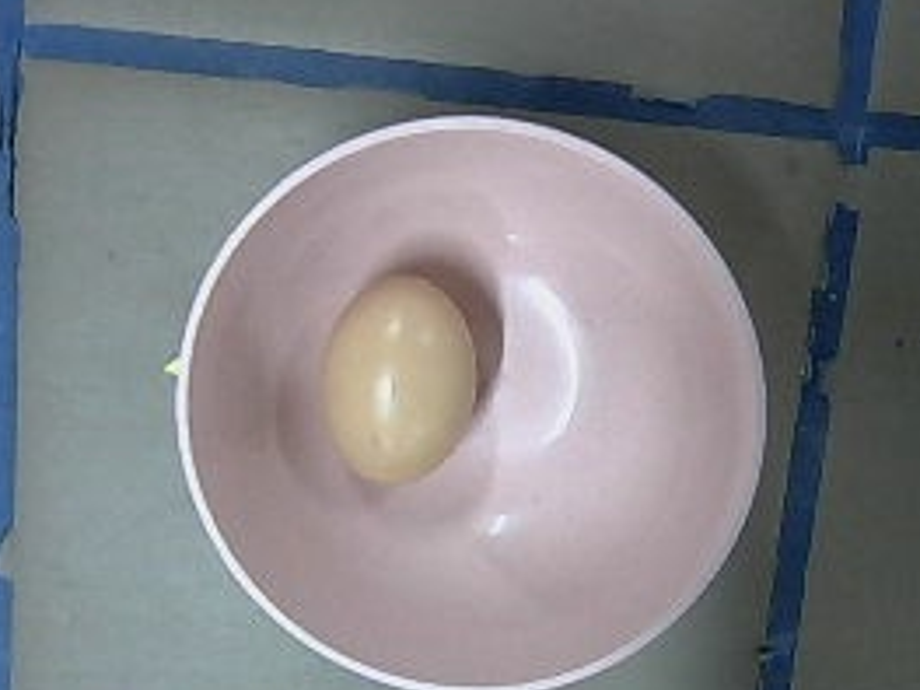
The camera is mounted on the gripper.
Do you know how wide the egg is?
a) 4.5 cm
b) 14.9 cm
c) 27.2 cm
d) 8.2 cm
a) 4.5 cm
